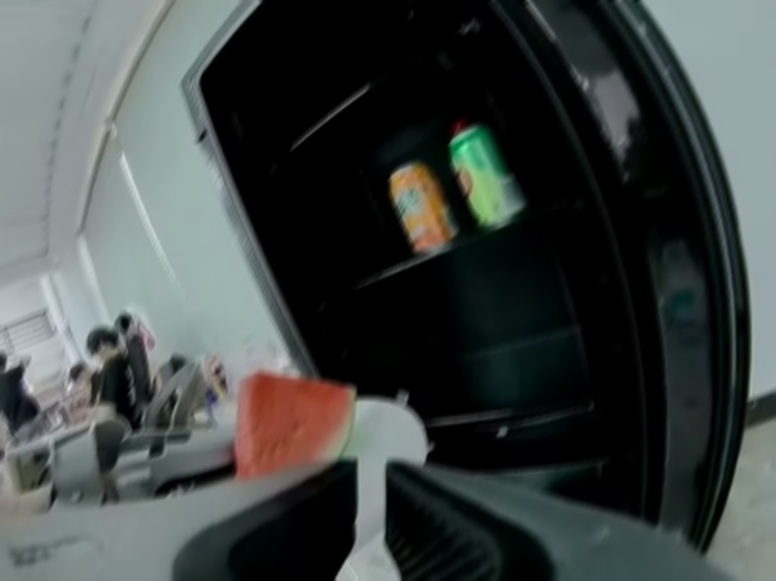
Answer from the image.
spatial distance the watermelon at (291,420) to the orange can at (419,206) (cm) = 28.6
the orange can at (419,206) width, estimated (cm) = 6.3
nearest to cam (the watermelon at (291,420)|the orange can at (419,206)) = watermelon
